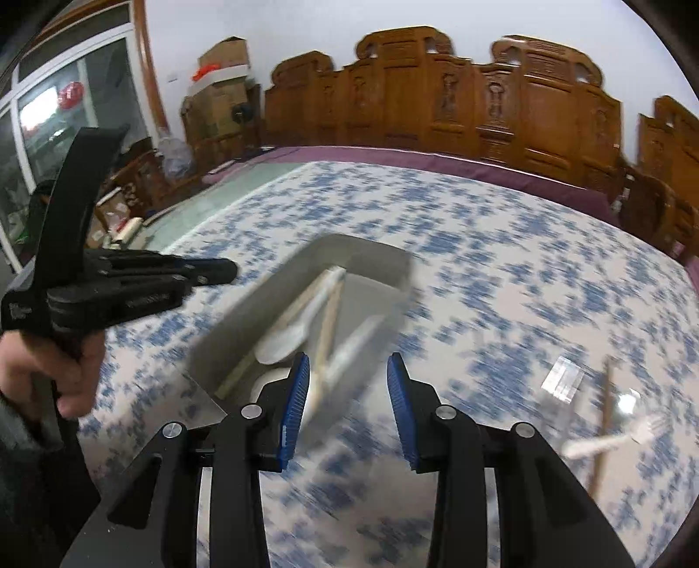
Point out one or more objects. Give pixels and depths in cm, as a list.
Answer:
- tray (375, 258): 28.2 cm

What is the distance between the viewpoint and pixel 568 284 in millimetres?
259

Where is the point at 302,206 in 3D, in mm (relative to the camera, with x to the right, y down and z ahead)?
(-87, -172, 496)

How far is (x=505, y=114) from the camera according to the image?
0.791 metres

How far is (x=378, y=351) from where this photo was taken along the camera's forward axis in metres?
0.232

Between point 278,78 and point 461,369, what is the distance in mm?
1967

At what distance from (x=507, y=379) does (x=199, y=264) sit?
26.4 centimetres

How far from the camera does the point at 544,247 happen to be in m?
0.316

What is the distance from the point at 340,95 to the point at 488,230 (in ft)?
4.347

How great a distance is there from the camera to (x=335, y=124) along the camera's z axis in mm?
1294

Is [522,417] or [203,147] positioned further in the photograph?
[203,147]

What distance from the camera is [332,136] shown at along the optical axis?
52.59 inches

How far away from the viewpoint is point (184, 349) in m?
0.269

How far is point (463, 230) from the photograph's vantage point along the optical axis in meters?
0.365

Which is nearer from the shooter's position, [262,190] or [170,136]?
[262,190]

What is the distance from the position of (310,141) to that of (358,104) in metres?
0.400

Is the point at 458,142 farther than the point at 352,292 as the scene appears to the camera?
Yes

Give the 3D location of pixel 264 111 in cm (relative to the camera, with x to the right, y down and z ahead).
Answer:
(-59.7, -131.3, 152.9)
